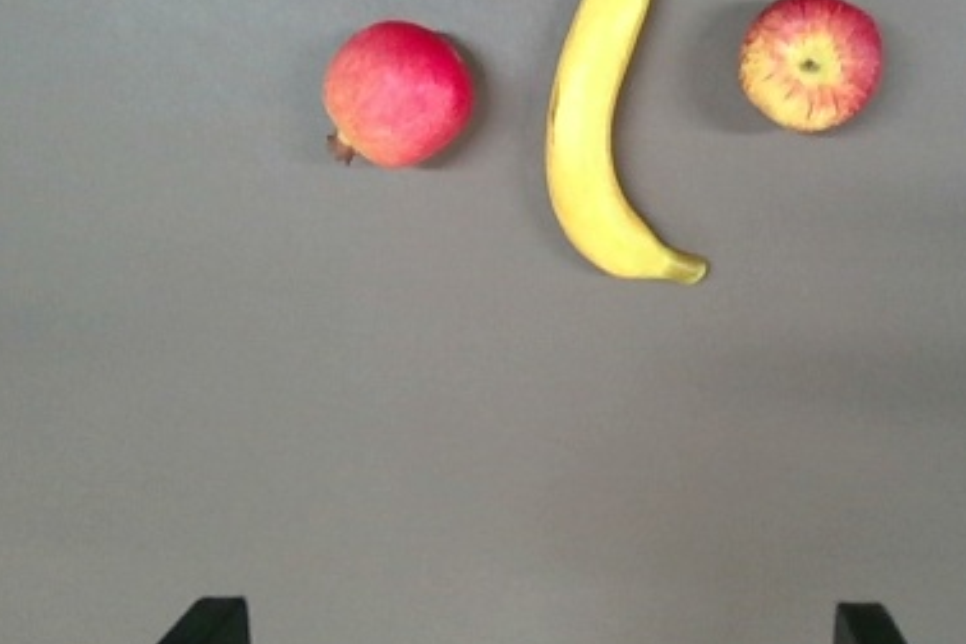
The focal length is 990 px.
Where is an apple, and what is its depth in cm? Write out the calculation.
Pixel: (808, 57)
Edge pixels: (750, 31), (873, 93)
Span in the image = √((873 − 750)² + (93 − 31)²) = 138 px
True span ≈ 7.1 cm
Distance from the camera = focal length × true span ÷ span in the image = 990 × 7.1 ÷ 138 = 50.9 cm
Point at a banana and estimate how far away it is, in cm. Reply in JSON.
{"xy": [591, 205], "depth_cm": 55.3}
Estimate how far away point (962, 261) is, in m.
0.582
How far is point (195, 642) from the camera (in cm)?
13.2
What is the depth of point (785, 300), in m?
0.593
